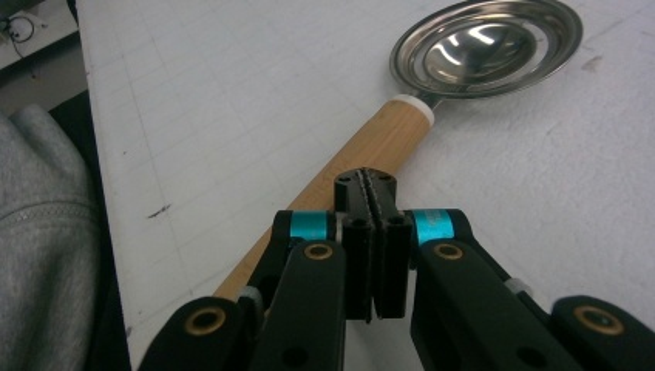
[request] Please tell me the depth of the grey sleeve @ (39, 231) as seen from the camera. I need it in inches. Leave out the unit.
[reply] 8.2
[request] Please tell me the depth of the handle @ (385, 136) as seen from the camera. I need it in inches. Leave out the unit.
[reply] 4.3
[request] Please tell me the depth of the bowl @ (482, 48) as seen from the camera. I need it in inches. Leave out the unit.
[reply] 6.0
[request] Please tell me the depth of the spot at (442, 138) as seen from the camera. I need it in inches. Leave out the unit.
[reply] 5.2
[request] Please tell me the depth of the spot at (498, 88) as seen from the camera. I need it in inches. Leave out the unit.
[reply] 5.3
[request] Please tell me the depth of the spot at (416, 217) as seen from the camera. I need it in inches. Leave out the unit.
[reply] 3.2
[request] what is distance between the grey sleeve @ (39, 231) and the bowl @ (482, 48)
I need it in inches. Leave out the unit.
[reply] 10.7
